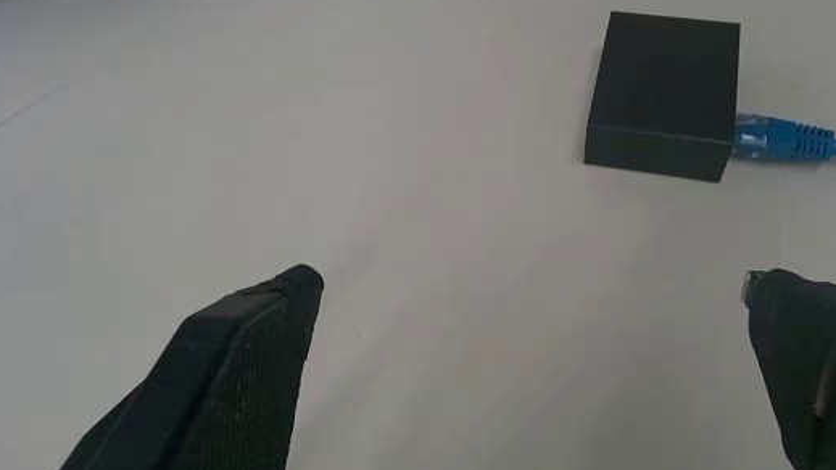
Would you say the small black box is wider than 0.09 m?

no

